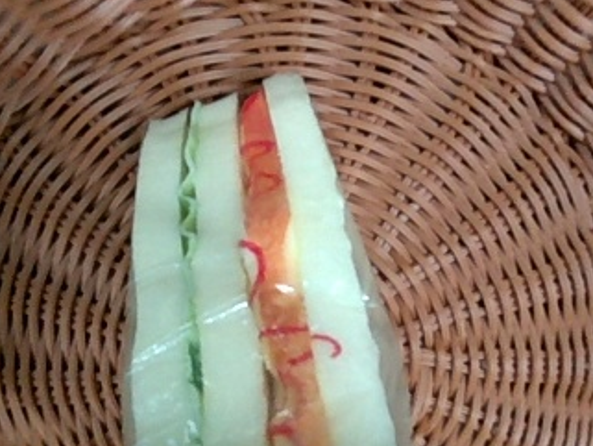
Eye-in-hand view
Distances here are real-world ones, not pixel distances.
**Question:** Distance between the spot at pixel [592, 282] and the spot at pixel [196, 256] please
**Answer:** 12.7 cm.

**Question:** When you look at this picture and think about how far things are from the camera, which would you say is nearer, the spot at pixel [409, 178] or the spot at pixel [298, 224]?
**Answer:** The spot at pixel [298, 224].

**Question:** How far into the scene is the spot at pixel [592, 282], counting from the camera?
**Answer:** 21.9 cm.

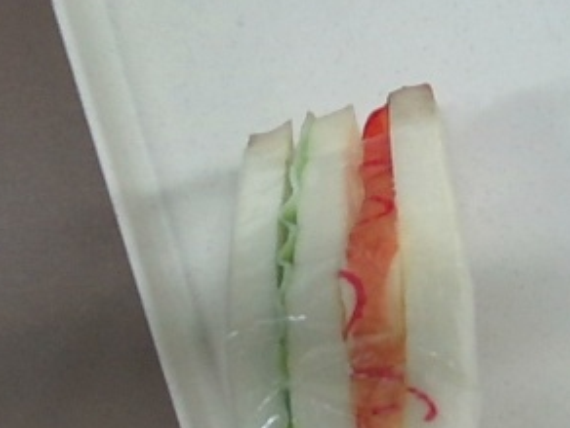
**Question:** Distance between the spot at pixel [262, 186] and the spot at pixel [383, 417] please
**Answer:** 6.2 cm.

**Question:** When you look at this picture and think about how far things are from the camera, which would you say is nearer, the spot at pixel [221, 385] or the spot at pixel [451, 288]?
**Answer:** The spot at pixel [451, 288].

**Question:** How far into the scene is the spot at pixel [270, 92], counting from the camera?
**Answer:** 22.9 cm.

